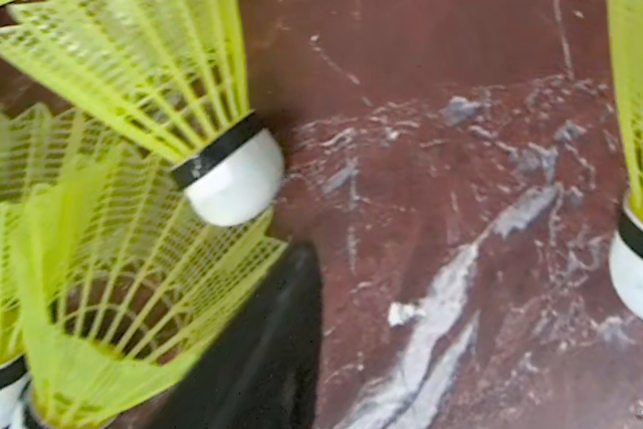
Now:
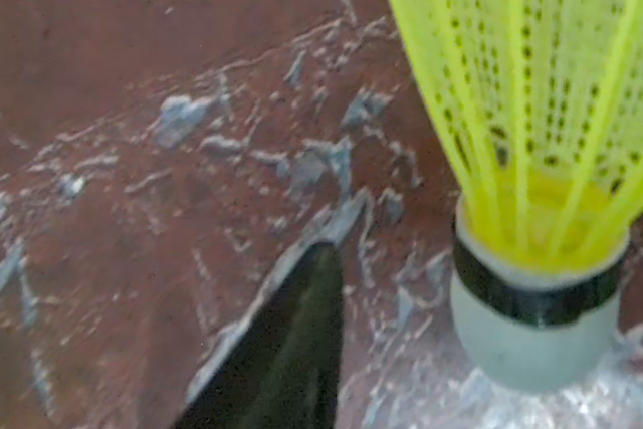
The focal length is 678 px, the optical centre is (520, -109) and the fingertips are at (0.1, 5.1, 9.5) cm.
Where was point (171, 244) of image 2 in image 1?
[440, 185]
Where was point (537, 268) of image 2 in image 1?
out of view
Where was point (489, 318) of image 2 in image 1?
[635, 262]
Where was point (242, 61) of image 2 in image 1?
[501, 85]
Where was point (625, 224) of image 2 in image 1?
out of view
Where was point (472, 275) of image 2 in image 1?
[629, 235]
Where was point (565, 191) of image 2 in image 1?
out of view
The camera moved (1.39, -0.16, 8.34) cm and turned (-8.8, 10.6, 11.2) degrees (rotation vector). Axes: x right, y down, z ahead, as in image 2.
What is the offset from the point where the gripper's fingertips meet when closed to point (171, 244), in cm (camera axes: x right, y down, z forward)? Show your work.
In image 1: (440, 185)
Lens distortion: small
Corrected for the turn = (440, 185) rotated by (8.8, -10.6, -11.2) degrees = (366, 97)
Disparity in x = 366 - 171 = 195 px
Pixels from centre = 366 - 520 = -154 px
Depth = (focal length * move right - pixels from centre * move ahead) / disparity = (678 * 1.39 - (-154) * 8.34) / 195 = (942.42 - (-1284.36)) / 195 = 2226.78 / 195 = 11.4 cm
Right of the camera ~ -5.9 cm
Down from the camera ~ 5.5 cm
From the fingertips = (right, down, depth) - fingertips = (-5.9, 5.5, 11.4) - (0.1, 5.1, 9.5) = (-6.0, 0.4, 1.9) cm
Is that point where the fingertips would close? no
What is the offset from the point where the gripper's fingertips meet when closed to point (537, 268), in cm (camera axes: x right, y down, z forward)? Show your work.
In image 1: out of view, so can't triangulate
Depth by eye ~ 9.1 cm
Right of the camera ~ 0.2 cm
Down from the camera ~ 4.7 cm
From the fingertips = (right, down, depth) - fingertips = (0.2, 4.7, 9.1) - (0.1, 5.1, 9.5) = (0.1, -0.4, -0.4) cm
Is that point where the fingertips would close? yes
